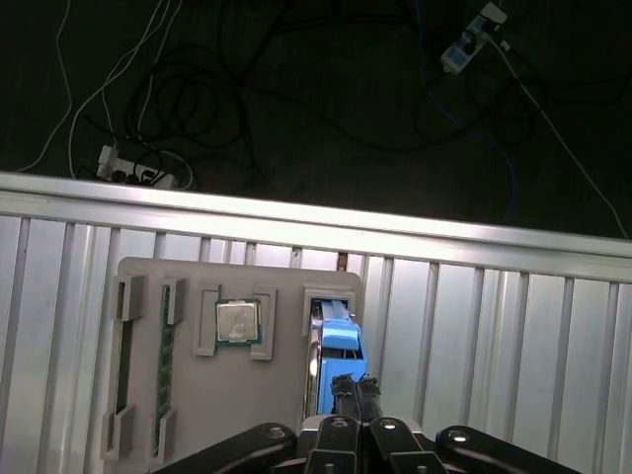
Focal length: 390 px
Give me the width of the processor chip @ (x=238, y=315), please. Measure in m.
0.035 metres.

